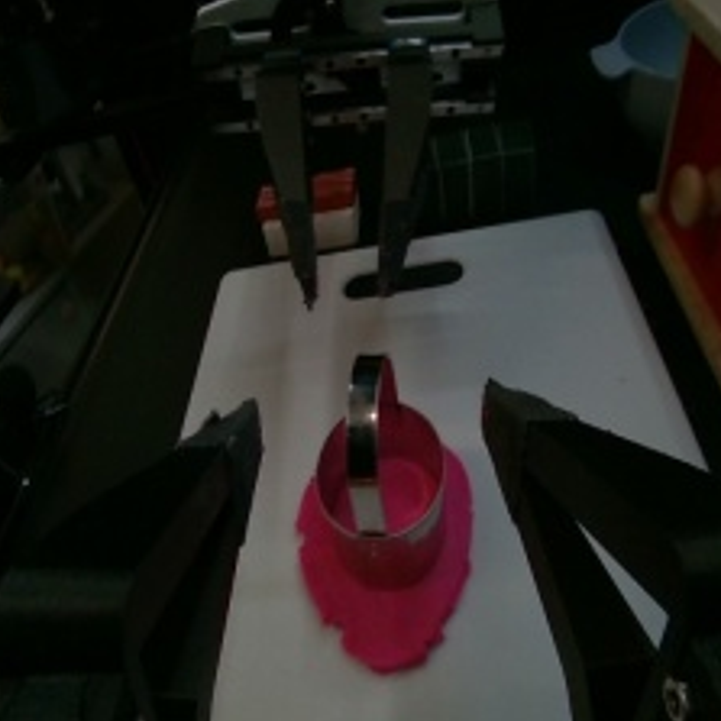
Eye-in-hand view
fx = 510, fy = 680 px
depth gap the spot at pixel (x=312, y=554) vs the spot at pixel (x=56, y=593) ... 165 mm
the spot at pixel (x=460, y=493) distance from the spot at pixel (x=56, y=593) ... 192 mm
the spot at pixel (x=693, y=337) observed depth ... 270 mm
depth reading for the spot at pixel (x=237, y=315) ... 360 mm
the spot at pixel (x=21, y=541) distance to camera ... 279 mm
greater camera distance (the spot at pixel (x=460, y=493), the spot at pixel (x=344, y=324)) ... the spot at pixel (x=344, y=324)
